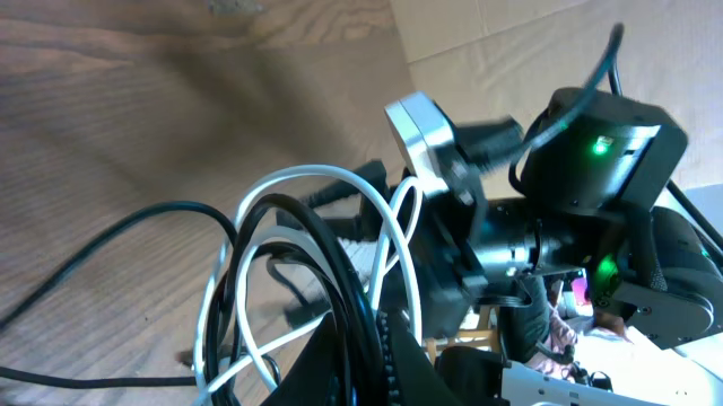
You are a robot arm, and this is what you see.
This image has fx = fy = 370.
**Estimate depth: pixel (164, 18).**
29.3 centimeters

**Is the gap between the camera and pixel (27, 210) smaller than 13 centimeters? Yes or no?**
no

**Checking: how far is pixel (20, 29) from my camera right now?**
21.0 centimeters

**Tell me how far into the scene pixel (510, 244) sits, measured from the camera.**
22.5 centimeters

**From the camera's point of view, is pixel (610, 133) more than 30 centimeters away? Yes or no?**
no

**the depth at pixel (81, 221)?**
22.2 centimeters

